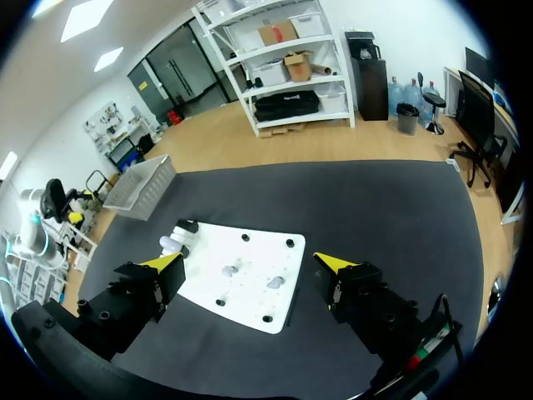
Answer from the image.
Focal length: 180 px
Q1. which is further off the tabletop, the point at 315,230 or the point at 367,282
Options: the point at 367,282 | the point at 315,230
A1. the point at 367,282

